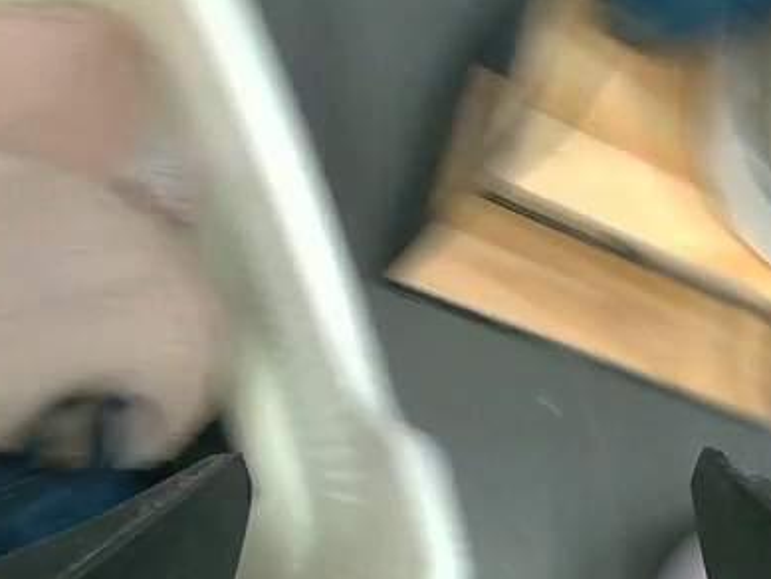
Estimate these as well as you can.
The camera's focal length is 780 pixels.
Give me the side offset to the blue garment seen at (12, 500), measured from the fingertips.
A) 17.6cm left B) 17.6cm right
A)
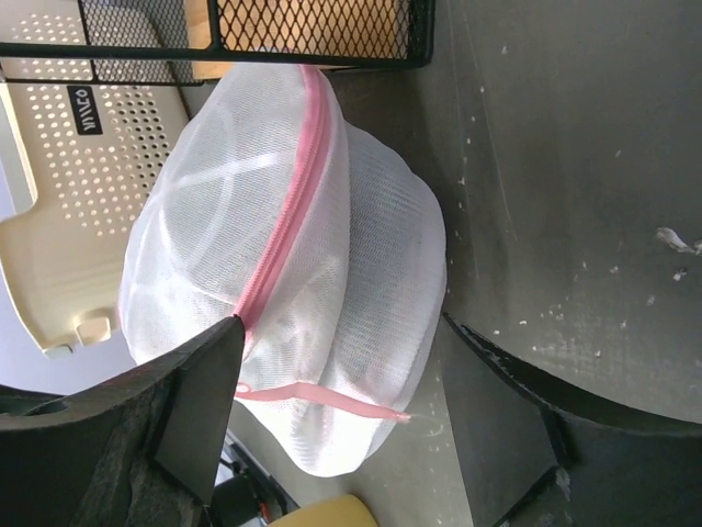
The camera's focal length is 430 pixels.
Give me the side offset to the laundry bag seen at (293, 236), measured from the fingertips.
1.5cm left
